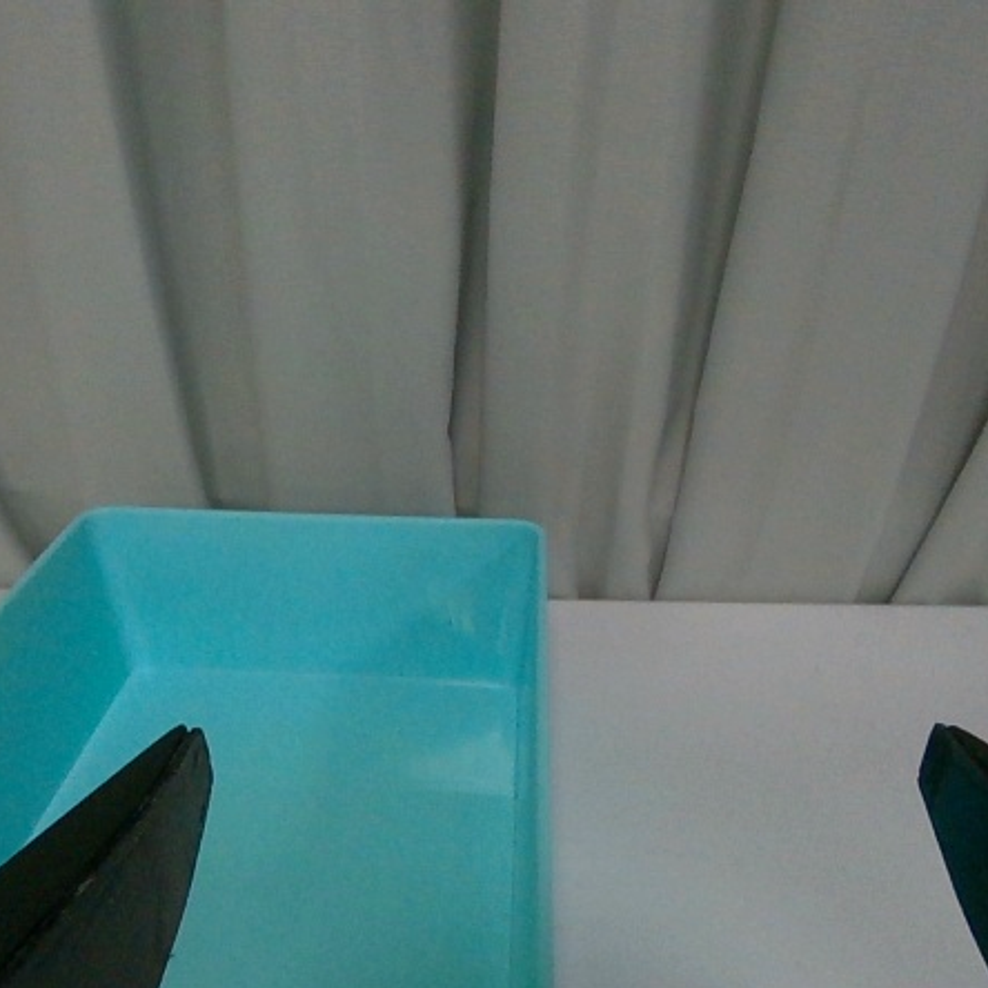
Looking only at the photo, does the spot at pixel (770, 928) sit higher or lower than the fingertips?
lower
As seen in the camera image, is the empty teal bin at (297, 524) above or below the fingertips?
above
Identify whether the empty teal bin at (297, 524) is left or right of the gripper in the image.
left
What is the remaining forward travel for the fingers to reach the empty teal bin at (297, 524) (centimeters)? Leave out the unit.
32.2
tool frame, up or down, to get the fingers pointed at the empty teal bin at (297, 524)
down
